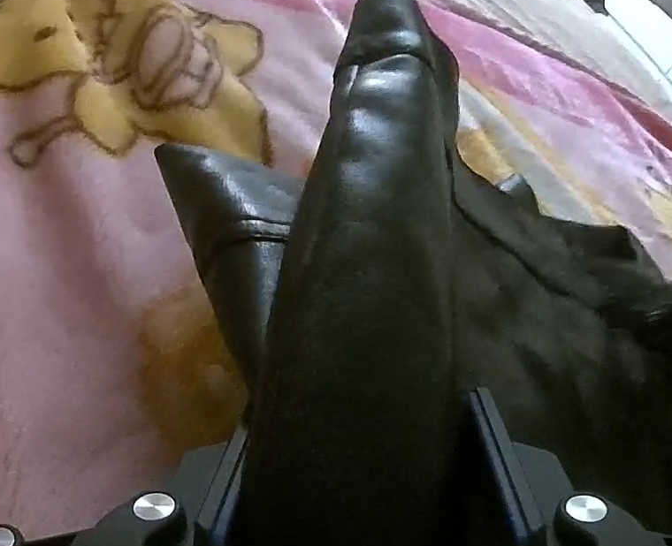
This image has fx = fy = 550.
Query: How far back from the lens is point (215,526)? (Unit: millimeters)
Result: 78 millimeters
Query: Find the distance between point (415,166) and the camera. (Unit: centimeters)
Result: 13.5 centimeters
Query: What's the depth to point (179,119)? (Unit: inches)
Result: 10.4 inches
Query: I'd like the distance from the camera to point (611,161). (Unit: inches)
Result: 19.2 inches
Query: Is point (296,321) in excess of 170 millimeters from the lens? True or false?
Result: false
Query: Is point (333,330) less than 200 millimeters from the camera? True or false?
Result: true
